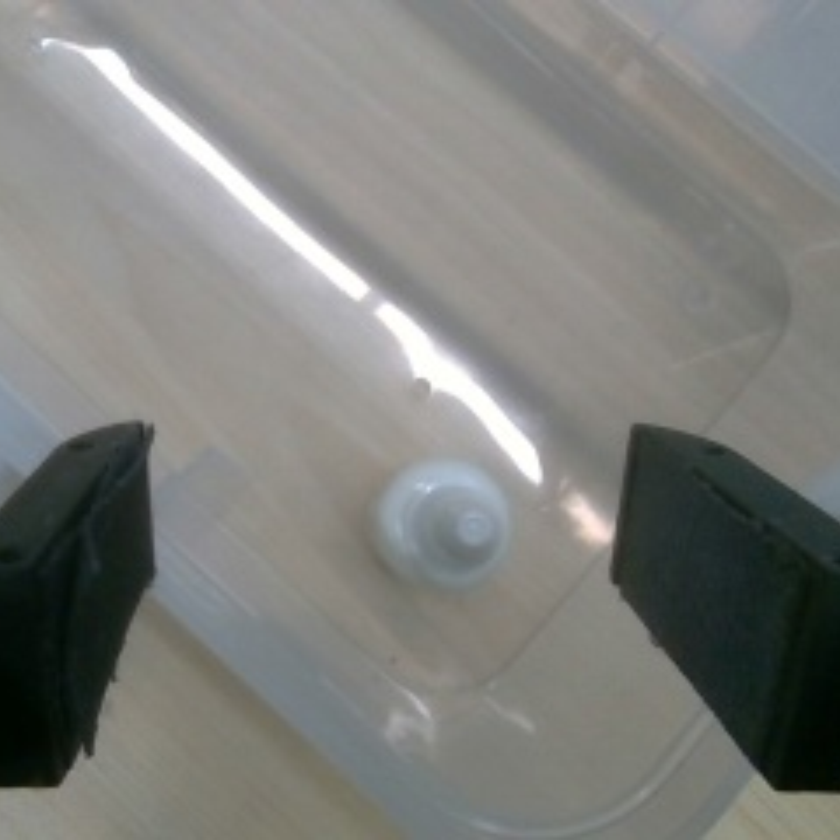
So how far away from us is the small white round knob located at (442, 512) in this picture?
~22.5cm
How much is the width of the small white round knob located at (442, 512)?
~3.9cm
